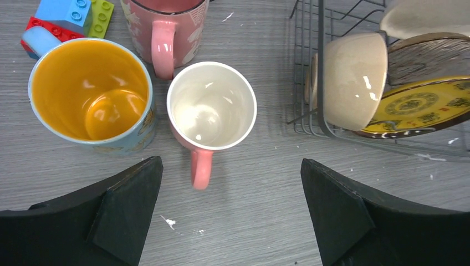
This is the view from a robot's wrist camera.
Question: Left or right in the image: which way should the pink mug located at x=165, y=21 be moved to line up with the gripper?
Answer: right

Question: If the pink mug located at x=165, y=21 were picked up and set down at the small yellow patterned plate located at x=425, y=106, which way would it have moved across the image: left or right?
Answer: right

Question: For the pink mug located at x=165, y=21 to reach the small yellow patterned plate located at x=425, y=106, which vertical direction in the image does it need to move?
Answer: down

